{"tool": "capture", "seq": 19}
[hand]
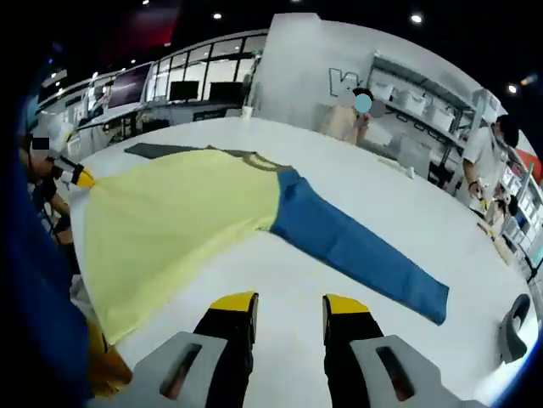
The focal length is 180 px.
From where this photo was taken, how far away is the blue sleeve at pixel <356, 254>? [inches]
Roughly 9.5 inches from the viewpoint.

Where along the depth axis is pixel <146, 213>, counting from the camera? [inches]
Roughly 8.7 inches from the viewpoint.

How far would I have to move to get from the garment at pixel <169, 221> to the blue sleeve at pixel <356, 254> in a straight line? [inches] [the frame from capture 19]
About 10.7 inches.

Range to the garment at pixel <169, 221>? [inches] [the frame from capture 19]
I'd estimate 8.7 inches.

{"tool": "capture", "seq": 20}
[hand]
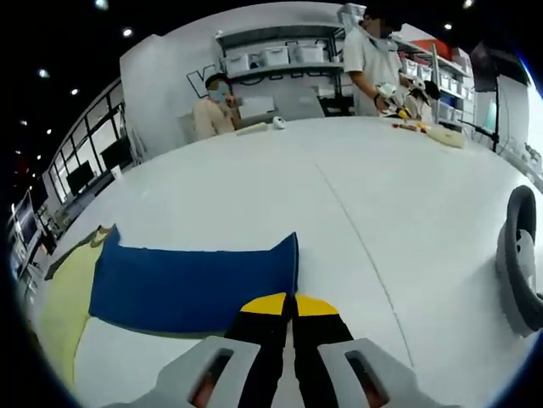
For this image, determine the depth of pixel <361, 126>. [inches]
It's 24.6 inches away.

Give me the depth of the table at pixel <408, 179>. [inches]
It's about 10.6 inches away.

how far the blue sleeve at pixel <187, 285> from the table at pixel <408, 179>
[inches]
roughly 14.7 inches

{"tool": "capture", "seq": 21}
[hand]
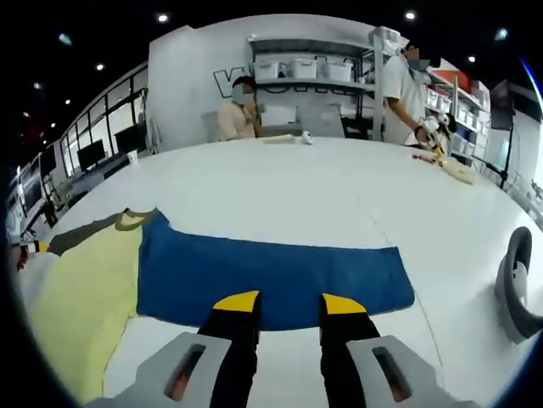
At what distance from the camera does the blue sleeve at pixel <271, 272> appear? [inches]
The blue sleeve at pixel <271, 272> sits about 7.7 inches away.

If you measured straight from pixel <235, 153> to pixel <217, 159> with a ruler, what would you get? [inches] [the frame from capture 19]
It's about 3.0 inches.

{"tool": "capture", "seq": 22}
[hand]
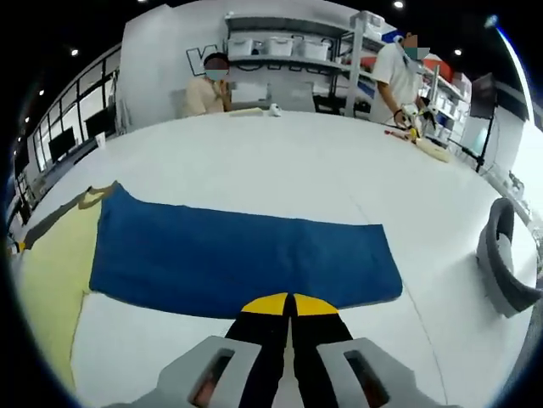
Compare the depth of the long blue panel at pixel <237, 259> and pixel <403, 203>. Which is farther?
Pixel <403, 203> is the more distant one.

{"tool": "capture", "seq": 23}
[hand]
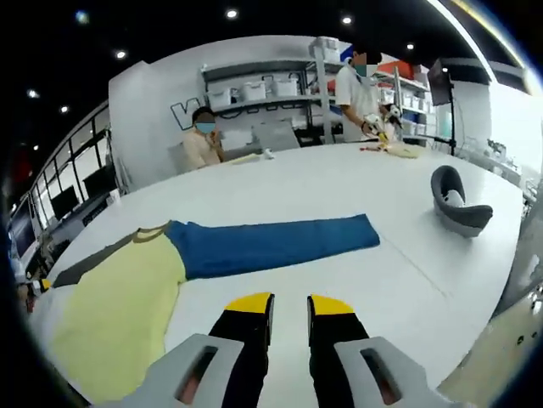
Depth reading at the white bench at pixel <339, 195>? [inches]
It's about 16.7 inches away.

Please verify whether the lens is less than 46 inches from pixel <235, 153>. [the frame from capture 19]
yes

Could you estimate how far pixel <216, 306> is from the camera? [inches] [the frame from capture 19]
About 3.4 inches.

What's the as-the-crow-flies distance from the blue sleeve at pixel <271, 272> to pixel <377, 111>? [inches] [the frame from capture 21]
About 90.5 inches, straight-line.

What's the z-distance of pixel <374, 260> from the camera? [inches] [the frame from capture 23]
The depth is 8.9 inches.

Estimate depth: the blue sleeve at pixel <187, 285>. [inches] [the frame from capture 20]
The camera is 6.2 inches from the blue sleeve at pixel <187, 285>.

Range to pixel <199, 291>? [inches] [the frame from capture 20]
6.0 inches or so.

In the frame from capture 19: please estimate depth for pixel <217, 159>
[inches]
Maybe 16.0 inches.

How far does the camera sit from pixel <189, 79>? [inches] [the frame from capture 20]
The camera is 72.5 inches from pixel <189, 79>.

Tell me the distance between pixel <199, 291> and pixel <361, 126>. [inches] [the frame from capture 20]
Around 29.9 inches.

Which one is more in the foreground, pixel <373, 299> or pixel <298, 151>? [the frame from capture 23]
The closer one is pixel <373, 299>.

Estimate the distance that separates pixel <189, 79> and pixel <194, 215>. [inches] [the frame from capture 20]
Just about 110.7 inches.

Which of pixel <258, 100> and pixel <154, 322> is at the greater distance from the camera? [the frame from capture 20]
It would be pixel <258, 100>.

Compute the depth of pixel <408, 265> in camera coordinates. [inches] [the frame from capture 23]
Roughly 8.0 inches from the viewpoint.

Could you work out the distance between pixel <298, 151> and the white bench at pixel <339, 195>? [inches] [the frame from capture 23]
Straight line: 27.0 inches.

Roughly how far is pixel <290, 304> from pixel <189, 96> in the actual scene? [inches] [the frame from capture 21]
119.0 inches or so.

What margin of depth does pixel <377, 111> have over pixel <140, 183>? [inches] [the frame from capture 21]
About 47.6 inches further away.

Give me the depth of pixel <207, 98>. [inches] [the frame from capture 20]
I'd say 48.1 inches.

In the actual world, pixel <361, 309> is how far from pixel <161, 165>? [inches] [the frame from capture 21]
Close to 32.9 inches.

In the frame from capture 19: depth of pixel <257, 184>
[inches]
Pixel <257, 184> sits about 13.4 inches away.

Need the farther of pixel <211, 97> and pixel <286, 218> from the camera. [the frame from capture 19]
That's pixel <211, 97>.

